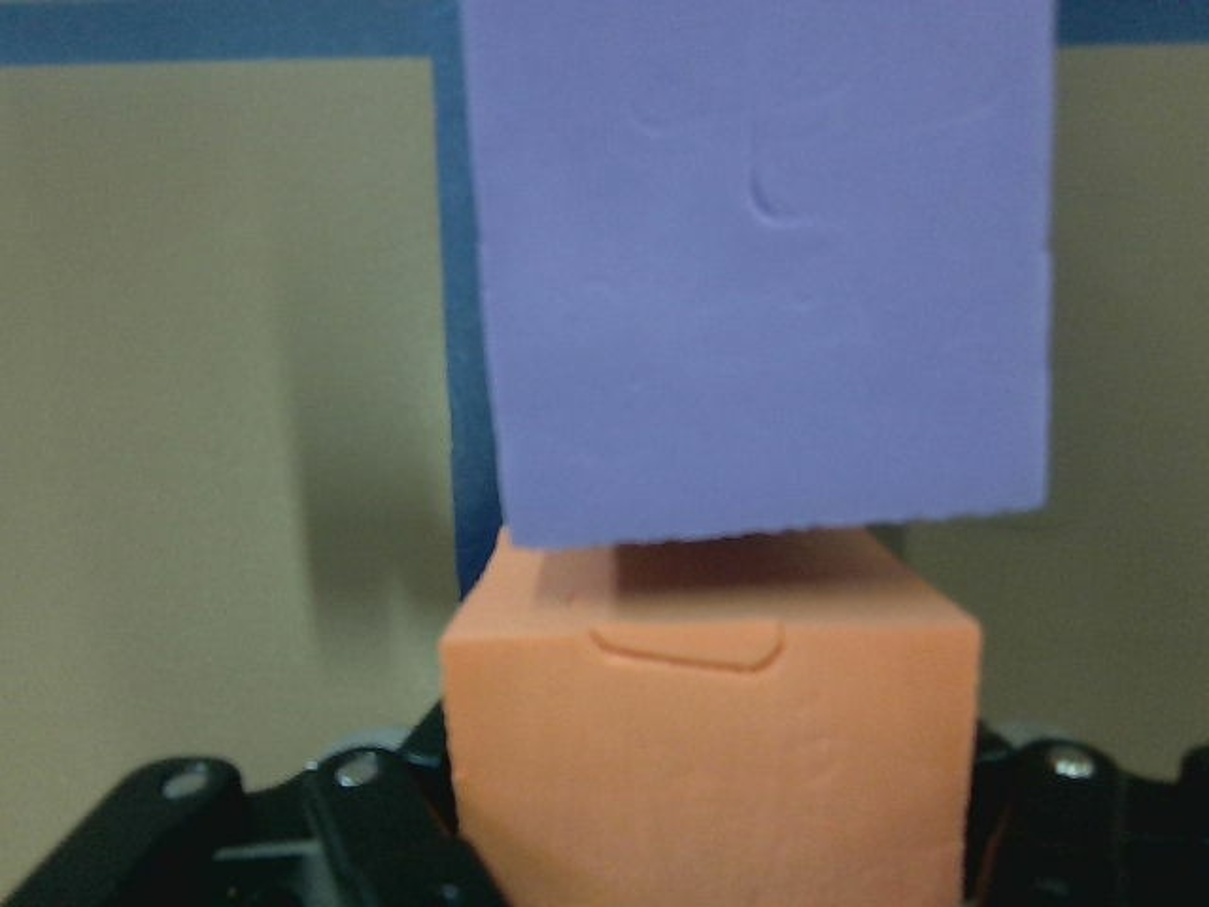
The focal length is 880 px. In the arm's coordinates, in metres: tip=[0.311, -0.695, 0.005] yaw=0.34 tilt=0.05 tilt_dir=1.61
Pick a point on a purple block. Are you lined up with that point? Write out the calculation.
Purple block: at (766, 212)
Where the gripper would land: (683, 665)
Error right in the picture ≈ 0.004 m
Error up in the picture ≈ 0.073 m
Picture right, in the arm's axes = (cos(yaw), sin(yaw)) = (cos(0.34), sin(0.34)) = (0.943, 0.333)
Picture up, in the arm's axes = (-sin(yaw), cos(yaw)) = (-0.333, 0.943)
Move = error right · picture right + error up · picture up = 0.004 · (0.943, 0.333) + 0.073 · (-0.333, 0.943) = (-0.021, 0.070) m
Goal = tip + move = (0.311, -0.695) + (-0.021, 0.070) = (0.290, -0.625) m
Distance to move = √((-0.021)² + 0.070²) = 0.073 m
Lined up (within 0.02 m)? 0.073 ≥ 0.02, so no
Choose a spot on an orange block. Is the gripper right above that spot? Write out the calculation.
Orange block: at (728, 722)
Where the gripper would land: (683, 665)
Error right in the picture ≈ 0.002 m
Error up in the picture ≈ 0.016 m, ignoring height (the point only appears below the landing spot because of the viewpoint)
Picture right, in the arm's axes = (cos(yaw), sin(yaw)) = (cos(0.34), sin(0.34)) = (0.943, 0.333)
Picture up, in the arm's axes = (-sin(yaw), cos(yaw)) = (-0.333, 0.943)
Move = error right · picture right + error up · picture up = 0.002 · (0.943, 0.333) + 0.016 · (-0.333, 0.943) = (-0.003, 0.016) m
Goal = tip + move = (0.311, -0.695) + (-0.003, 0.016) = (0.308, -0.679) m
Distance to move = √((-0.003)² + 0.016²) = 0.016 m
Lined up (within 0.02 m)? 0.016 < 0.02, so yes
